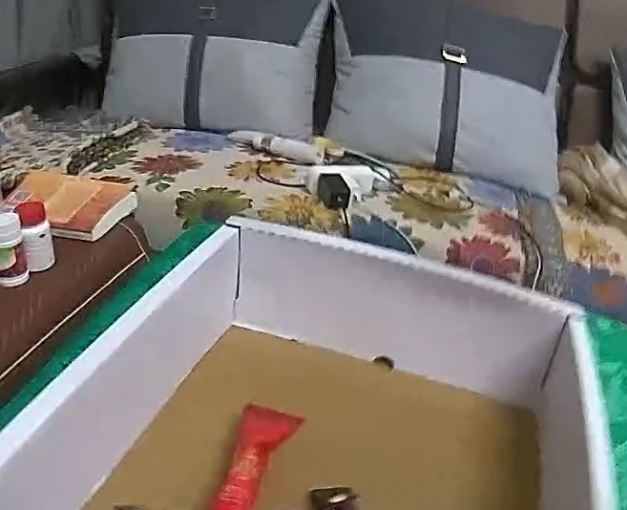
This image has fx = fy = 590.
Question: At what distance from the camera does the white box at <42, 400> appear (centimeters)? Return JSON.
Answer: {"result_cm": 29.6}

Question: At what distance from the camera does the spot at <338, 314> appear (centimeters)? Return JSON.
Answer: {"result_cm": 51.2}

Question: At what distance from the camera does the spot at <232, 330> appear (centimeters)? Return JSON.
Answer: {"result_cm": 51.9}

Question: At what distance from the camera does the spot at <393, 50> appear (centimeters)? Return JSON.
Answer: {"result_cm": 137.4}

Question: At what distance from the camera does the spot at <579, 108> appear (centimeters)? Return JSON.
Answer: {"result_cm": 141.7}

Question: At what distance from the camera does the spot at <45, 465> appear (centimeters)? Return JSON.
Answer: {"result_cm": 29.1}

